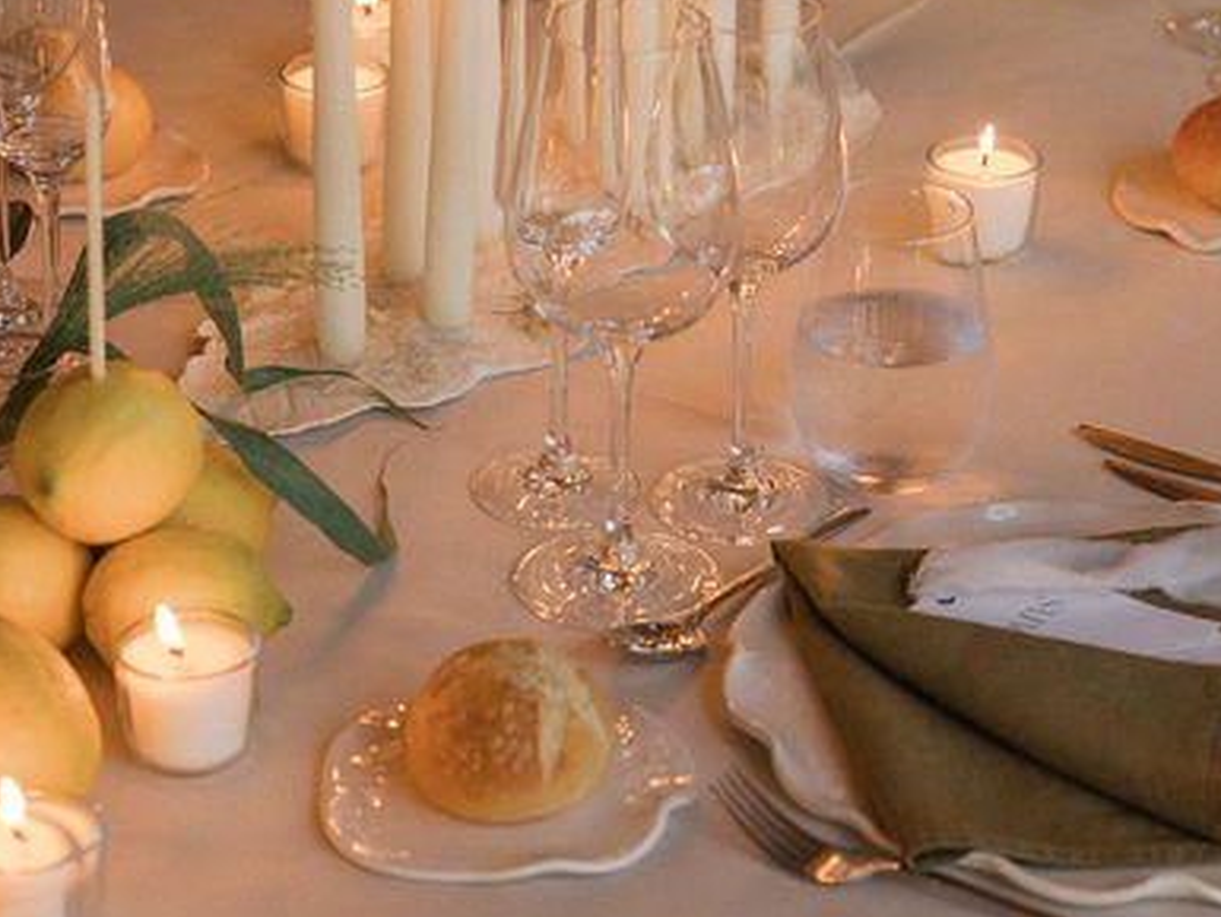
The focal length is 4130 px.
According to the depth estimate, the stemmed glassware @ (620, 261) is 1.48 metres from the camera.
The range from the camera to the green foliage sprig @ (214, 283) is 1.51 metres.
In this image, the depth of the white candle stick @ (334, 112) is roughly 1.64 metres.
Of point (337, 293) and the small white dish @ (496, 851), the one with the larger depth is point (337, 293).
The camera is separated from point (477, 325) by 1.72 metres.
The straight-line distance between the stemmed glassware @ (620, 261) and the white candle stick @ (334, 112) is 0.21 metres.
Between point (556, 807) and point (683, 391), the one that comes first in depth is point (556, 807).
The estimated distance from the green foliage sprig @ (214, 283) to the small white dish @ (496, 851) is 0.26 metres.
